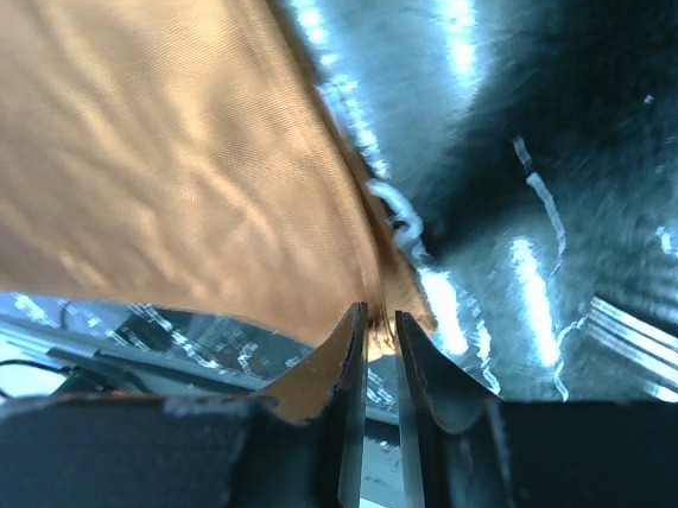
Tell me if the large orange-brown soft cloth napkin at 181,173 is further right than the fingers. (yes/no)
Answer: No
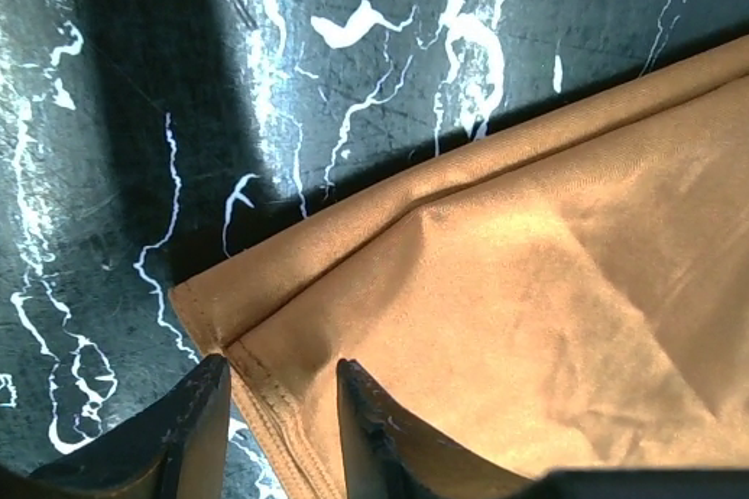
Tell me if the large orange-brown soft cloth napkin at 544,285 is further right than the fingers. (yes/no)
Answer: Yes
